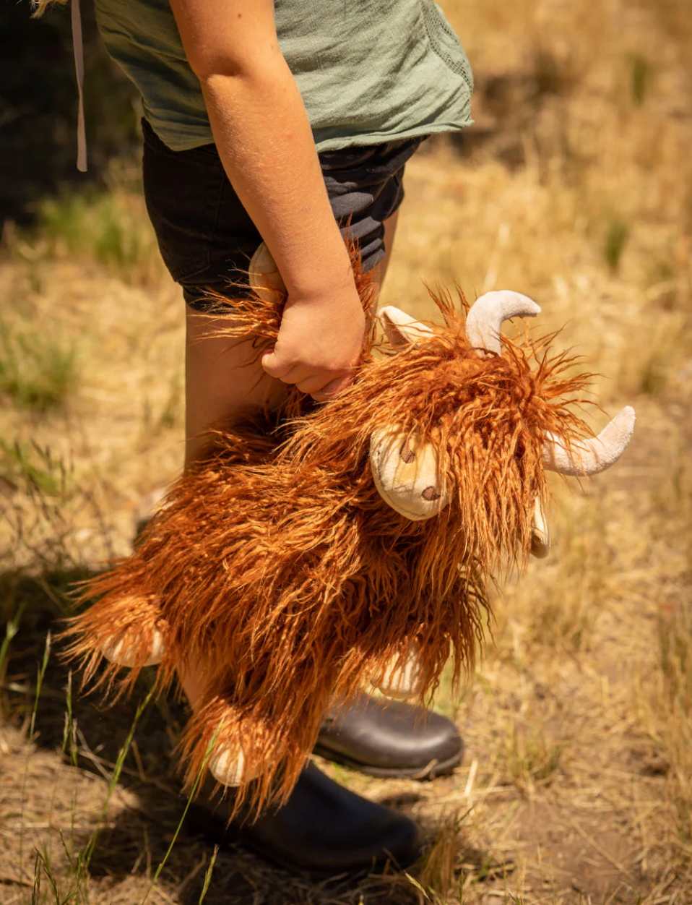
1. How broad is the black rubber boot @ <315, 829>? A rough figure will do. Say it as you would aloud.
Three inches.
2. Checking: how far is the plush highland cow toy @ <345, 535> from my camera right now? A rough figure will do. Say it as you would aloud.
Thirty-four inches.
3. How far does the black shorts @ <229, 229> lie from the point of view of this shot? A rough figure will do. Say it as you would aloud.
Thirty-five inches.
